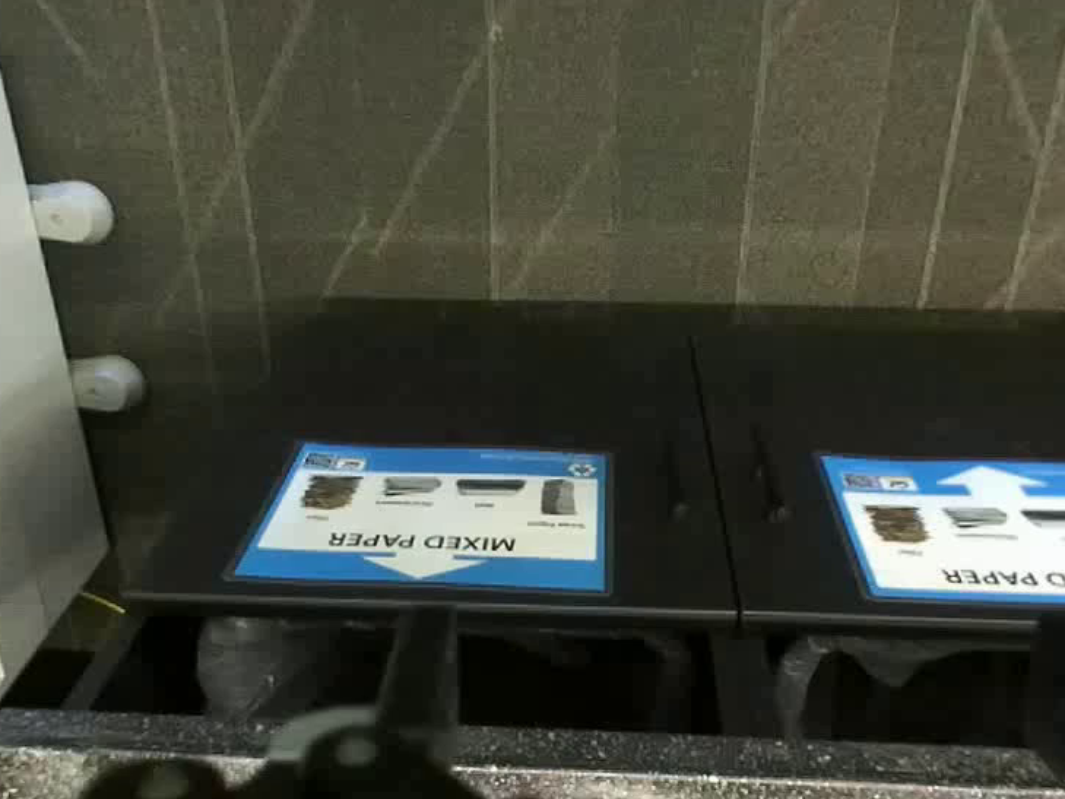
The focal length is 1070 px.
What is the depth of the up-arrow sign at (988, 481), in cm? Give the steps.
True span ≈ 8.4 cm
Endpoints: (940, 481), (1040, 481)
Apparent span = 1040 - 940 = 100 px
Depth = focal length · true span / apparent span = 1070 · 8.4 / 100 = 89.9 cm
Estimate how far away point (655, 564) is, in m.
0.80
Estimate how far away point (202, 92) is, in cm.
125.6
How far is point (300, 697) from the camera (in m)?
0.88
